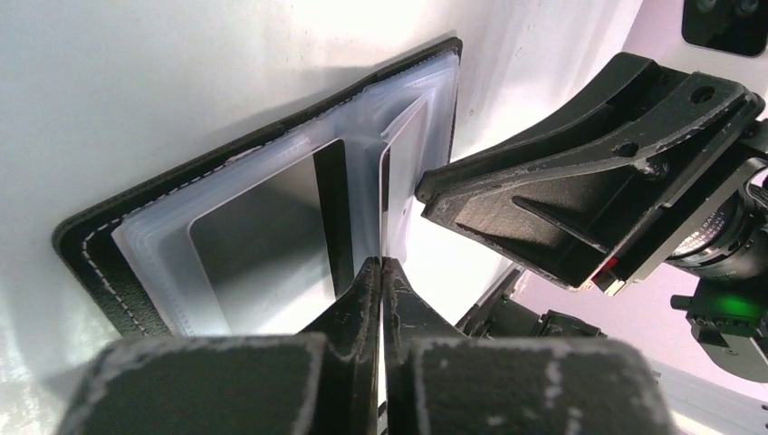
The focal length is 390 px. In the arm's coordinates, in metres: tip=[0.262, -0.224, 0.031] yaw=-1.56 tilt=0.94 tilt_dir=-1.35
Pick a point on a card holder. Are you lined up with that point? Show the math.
Card holder: pixel (222, 251)
Spot straight below the gripper: (349, 247)
Error right in the image ≈ -0.046 m
Error up in the image ≈ 0.032 m
Image right, in the arm's axes = (cos(yaw), sin(yaw)) = (cos(-1.56), sin(-1.56)) = (0.011, -1.000)
Image up, in the arm's axes = (-sin(yaw), cos(yaw)) = (1.000, 0.011)
Move = error right × image right + error up × image up = -0.046 × (0.011, -1.000) + 0.032 × (1.000, 0.011) = (0.031, 0.046) m
Target = tip + move = (0.262, -0.224) + (0.031, 0.046) = (0.293, -0.178) m
Length of the move = √(0.031² + 0.046²) = 0.055 m
Lined up (within 0.02 m)? 0.055 ≥ 0.02, so no
